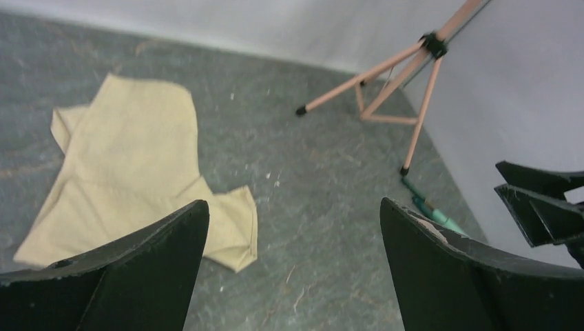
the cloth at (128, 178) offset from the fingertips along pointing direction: 8.0 inches
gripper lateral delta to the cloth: Left by 10.3 inches
